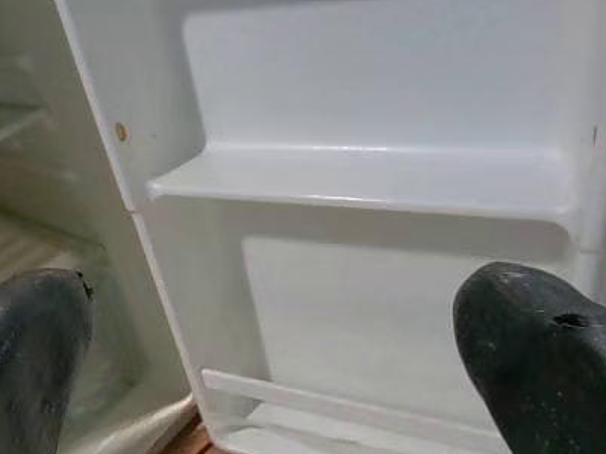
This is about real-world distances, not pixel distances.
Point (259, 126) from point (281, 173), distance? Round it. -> 5 centimetres
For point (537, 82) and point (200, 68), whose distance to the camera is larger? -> Point (200, 68)
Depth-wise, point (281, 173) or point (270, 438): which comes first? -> Point (281, 173)
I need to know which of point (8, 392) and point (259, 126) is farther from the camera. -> Point (259, 126)
